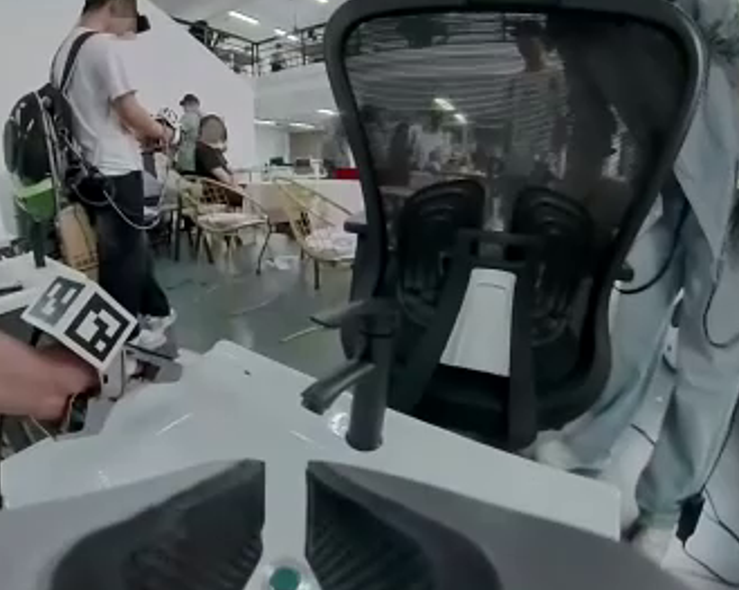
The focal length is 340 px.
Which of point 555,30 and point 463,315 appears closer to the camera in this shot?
point 555,30

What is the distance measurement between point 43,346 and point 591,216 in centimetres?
70.5

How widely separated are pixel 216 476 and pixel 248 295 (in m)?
2.068

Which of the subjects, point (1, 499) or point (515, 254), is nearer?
point (1, 499)

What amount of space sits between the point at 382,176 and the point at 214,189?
2.193 metres

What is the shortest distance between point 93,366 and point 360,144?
46.8 cm

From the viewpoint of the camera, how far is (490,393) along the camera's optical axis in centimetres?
53.4

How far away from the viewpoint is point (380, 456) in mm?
379

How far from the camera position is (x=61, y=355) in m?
0.237

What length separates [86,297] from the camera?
243 mm

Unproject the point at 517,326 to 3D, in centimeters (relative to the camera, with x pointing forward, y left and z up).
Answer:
(49.3, -21.5, -4.4)

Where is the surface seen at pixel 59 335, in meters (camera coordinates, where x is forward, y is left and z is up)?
(0.216, 0.266, -0.037)

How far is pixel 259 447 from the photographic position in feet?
1.198

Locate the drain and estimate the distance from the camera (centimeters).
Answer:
(286, 579), 23.5 centimeters

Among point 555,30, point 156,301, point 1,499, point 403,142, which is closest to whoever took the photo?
point 1,499

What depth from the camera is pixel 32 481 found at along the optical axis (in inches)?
9.09

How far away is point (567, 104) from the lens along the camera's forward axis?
1.326ft

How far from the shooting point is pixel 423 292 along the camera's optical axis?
60.6 cm
